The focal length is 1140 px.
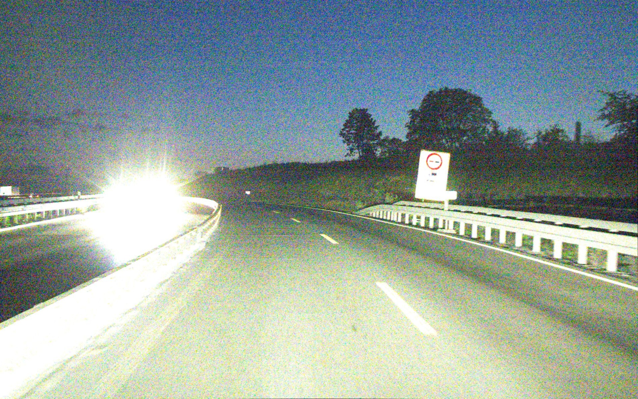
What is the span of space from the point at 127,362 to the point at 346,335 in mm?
2623

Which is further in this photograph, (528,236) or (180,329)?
(528,236)

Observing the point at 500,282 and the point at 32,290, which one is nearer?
the point at 32,290

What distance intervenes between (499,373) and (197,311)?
5321 millimetres

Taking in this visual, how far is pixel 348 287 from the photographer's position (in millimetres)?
17050

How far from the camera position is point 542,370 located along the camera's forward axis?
946 cm

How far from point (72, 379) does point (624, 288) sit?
35.0 feet

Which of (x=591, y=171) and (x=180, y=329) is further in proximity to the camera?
(x=591, y=171)

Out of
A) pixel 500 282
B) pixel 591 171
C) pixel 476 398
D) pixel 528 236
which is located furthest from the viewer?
pixel 591 171

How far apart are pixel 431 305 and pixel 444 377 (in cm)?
560

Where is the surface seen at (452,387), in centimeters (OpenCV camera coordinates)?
(103, 145, 868)

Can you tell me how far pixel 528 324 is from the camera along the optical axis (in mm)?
12680

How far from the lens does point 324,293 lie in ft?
52.6

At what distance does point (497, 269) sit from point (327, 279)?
13.1 feet

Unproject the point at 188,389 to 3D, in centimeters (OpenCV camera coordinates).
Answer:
(-97, 145, 855)

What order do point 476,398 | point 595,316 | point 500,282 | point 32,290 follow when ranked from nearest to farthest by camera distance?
point 476,398 → point 595,316 → point 32,290 → point 500,282

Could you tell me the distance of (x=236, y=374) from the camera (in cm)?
914

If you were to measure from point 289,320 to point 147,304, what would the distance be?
2383mm

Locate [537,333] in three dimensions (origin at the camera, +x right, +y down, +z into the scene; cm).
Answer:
(228, 142, 1181)

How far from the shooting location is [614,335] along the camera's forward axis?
38.3 ft

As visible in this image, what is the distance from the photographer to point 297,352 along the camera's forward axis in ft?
34.3

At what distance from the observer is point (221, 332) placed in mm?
11793

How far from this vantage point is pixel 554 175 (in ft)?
202
